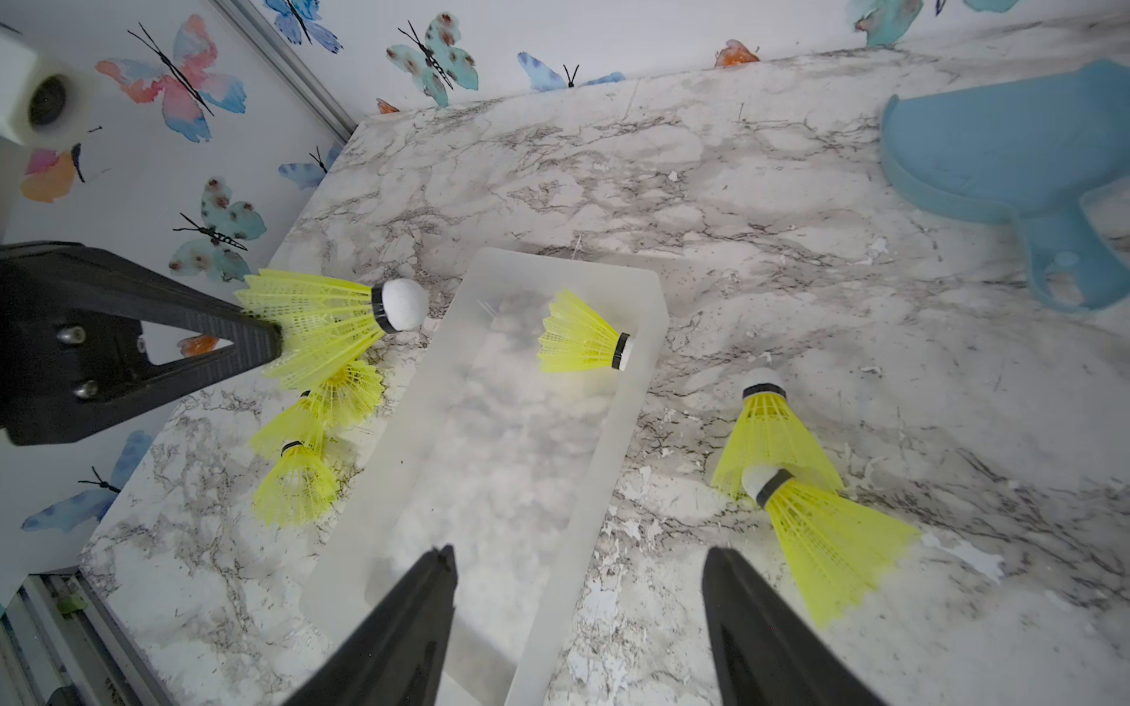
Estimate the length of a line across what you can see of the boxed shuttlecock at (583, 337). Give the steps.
Real size ≈ 4.8 cm
Edge pixels: (583, 302), (583, 370)
Apparent size = 370 − 302 = 68 px
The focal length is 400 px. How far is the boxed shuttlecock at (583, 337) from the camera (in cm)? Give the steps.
Distance = focal length × real size ÷ apparent size = 400 × 4.8 ÷ 68 = 28.2 cm
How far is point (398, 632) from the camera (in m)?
0.070
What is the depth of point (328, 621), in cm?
27.3
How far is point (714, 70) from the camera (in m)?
0.416
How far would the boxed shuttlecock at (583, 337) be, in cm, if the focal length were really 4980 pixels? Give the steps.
Distance = focal length × real size ÷ apparent size = 4980 × 4.8 ÷ 68 = 351.5 cm
